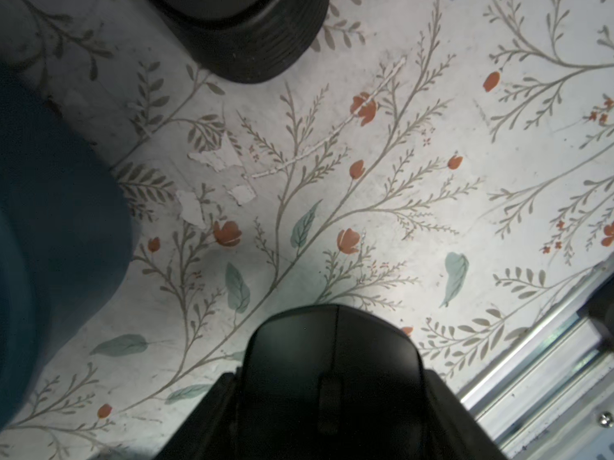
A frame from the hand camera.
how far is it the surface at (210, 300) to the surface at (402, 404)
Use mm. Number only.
95
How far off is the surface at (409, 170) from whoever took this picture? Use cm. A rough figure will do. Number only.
13
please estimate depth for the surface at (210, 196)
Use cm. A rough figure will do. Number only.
12
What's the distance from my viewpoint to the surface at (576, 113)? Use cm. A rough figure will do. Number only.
12
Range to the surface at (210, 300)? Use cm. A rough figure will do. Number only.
13
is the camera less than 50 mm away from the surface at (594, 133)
no
